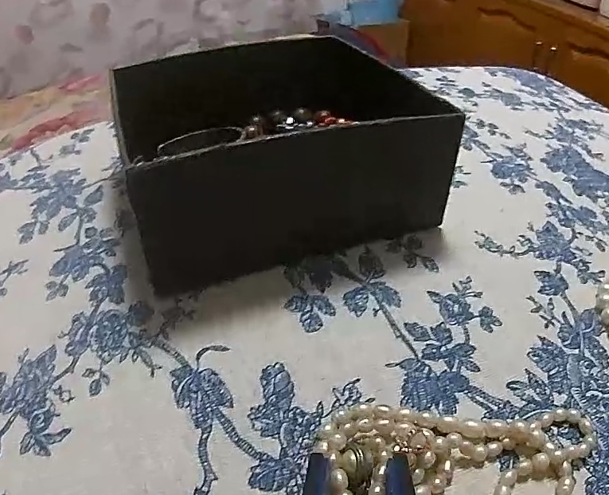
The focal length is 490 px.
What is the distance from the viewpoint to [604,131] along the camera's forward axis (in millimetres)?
342

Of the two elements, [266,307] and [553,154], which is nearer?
[266,307]

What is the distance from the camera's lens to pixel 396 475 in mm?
100

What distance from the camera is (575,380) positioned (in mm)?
151

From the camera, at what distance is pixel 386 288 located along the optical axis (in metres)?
0.186

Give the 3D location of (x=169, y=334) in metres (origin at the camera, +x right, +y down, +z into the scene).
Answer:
(-0.049, 0.029, 0.168)

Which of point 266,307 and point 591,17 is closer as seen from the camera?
point 266,307

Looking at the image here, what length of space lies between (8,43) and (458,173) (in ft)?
6.492

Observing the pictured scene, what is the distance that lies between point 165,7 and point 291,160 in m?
2.012

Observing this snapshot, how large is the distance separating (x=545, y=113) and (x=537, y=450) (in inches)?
12.16

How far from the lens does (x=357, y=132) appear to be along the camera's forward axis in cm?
16.9

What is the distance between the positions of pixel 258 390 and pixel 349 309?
0.155ft

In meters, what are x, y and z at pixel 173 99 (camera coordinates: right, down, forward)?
(-0.072, -0.083, 0.255)

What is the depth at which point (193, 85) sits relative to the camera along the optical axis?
25.6 centimetres

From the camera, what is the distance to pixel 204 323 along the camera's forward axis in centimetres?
17.2

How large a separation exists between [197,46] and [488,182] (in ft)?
6.600

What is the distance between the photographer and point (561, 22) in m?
1.240

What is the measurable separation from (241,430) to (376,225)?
10.2 cm

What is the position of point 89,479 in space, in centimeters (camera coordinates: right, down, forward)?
(-6.6, 6.4, 12.3)

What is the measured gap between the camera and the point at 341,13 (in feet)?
5.988

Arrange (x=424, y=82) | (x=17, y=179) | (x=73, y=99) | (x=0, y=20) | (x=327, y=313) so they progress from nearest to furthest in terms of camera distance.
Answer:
(x=327, y=313), (x=17, y=179), (x=424, y=82), (x=73, y=99), (x=0, y=20)

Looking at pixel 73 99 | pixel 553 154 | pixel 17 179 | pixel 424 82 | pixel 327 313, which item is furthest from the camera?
pixel 73 99

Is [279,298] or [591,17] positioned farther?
[591,17]
